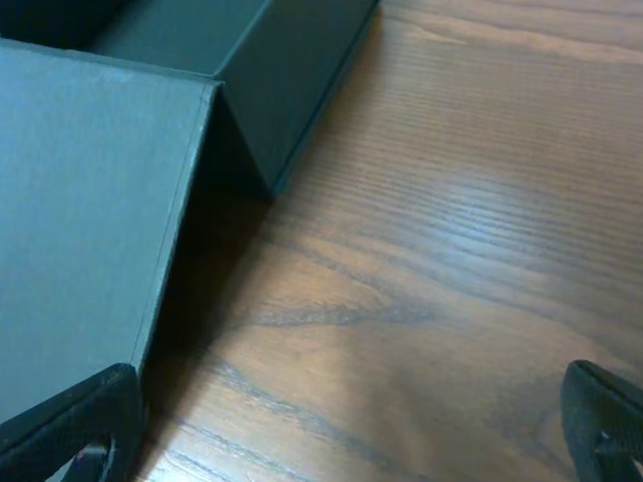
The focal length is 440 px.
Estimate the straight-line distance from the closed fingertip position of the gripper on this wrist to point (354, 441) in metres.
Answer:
0.087

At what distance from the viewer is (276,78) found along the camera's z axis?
204 mm

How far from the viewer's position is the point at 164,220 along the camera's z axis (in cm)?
16.3

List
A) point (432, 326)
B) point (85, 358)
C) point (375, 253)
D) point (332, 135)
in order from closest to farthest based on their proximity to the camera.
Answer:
point (85, 358) < point (432, 326) < point (375, 253) < point (332, 135)

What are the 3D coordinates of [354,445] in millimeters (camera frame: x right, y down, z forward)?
(13, 80, 169)

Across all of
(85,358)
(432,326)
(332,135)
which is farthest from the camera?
(332,135)

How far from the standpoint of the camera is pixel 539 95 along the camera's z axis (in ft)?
0.786

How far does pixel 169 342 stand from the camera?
202mm

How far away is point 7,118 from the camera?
0.568ft

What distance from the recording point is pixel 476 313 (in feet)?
0.609

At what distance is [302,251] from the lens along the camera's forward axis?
215mm

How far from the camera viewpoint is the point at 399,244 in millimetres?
208

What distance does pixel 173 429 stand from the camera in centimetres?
18.3

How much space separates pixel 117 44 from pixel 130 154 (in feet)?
0.616

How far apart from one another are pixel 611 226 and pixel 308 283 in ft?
0.473

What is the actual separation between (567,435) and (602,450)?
0.014 m

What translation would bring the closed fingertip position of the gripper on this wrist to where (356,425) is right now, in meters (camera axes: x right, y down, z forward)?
(0.009, 0.039, 0.077)

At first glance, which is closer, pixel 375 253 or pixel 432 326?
pixel 432 326

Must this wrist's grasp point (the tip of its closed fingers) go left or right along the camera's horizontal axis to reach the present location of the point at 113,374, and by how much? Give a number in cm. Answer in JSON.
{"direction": "left", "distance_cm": 4.8}

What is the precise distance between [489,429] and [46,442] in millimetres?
147

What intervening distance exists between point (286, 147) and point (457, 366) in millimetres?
137

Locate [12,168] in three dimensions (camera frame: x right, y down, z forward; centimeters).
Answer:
(-11.8, -2.8, 17.1)

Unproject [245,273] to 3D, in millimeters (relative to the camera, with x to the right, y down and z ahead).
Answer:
(-36, 16, 213)

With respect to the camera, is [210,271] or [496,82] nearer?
[210,271]

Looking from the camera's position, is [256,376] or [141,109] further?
[256,376]

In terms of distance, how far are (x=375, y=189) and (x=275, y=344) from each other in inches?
3.66

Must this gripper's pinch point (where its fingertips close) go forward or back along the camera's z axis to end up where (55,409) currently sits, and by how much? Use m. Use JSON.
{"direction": "back", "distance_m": 0.018}
